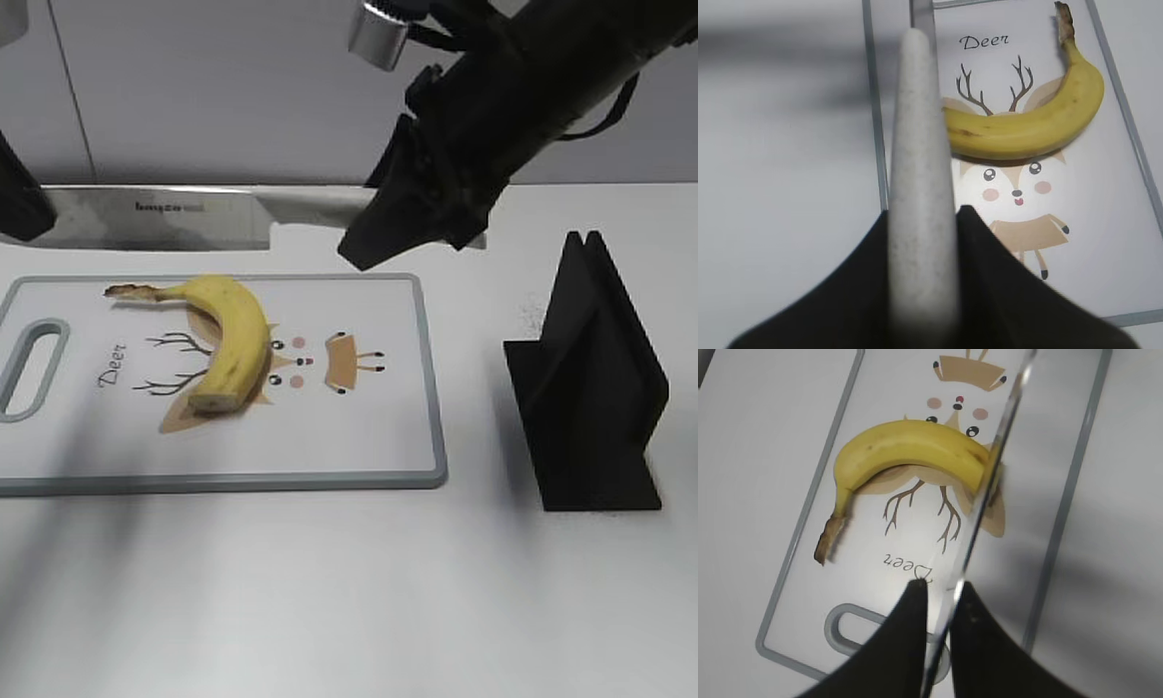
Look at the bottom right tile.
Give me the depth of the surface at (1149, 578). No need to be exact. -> About 28 cm from the camera.
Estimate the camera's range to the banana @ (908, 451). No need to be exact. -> About 29 cm from the camera.
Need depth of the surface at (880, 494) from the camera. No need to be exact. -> Depth: 32 cm.
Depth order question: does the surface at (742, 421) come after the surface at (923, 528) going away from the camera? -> yes
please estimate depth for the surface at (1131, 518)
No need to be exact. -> Maybe 28 cm.
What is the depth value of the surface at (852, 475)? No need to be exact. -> Roughly 30 cm.
